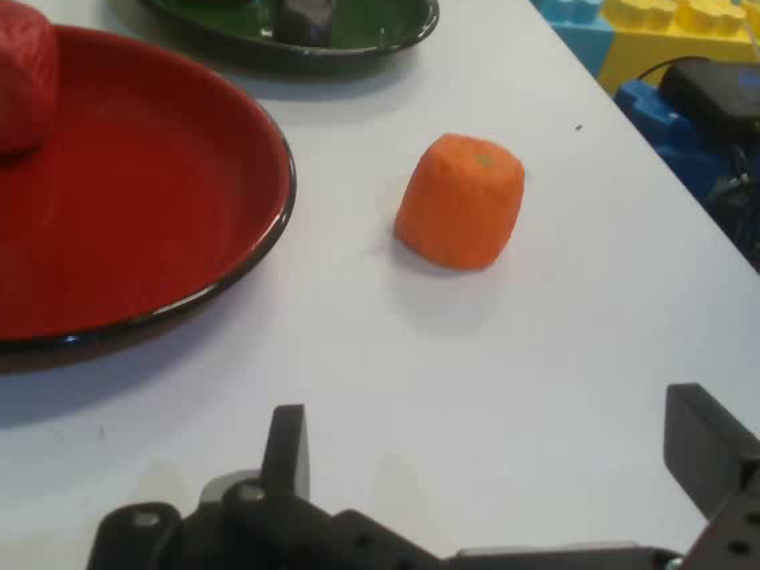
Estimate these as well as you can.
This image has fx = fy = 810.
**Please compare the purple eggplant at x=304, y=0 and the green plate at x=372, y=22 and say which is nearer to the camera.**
The purple eggplant

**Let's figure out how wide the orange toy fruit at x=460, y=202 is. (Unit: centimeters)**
5.8 centimeters

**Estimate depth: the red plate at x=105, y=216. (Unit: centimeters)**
38.2 centimeters

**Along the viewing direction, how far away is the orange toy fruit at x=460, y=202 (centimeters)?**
38.6 centimeters

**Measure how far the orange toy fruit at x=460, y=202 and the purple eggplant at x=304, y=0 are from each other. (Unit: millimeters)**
216 millimeters

